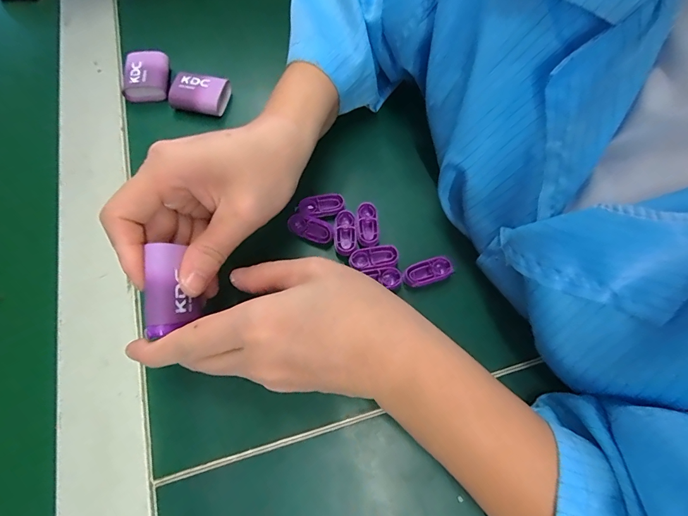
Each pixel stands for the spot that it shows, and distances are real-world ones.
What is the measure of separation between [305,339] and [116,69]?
1.069 feet

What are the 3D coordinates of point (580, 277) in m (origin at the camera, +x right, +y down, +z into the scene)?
(0.111, 0.009, 0.174)

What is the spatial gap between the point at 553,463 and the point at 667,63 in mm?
179

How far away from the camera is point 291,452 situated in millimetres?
216

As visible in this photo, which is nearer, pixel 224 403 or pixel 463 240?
pixel 224 403

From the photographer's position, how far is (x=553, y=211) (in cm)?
19.2

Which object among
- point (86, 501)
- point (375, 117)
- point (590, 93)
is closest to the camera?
point (590, 93)

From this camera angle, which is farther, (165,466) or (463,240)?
(463,240)

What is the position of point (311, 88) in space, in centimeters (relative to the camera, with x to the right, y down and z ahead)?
(-2.1, -10.8, 23.5)

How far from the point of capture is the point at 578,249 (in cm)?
16.8

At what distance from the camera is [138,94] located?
0.313 m

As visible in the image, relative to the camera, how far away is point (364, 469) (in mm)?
217

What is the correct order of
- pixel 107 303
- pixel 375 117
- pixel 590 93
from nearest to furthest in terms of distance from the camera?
pixel 590 93
pixel 107 303
pixel 375 117

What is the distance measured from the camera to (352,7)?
25.6 centimetres

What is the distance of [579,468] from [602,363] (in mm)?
52

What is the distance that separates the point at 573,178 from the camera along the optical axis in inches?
7.31

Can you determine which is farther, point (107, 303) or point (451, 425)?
point (107, 303)

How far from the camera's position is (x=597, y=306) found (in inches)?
6.98

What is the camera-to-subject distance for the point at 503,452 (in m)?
0.160

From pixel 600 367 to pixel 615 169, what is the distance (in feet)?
0.318

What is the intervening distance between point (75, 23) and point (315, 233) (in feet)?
1.056

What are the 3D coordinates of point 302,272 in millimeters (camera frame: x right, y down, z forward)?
(-22, 8, 196)

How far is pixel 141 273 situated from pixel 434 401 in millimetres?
158
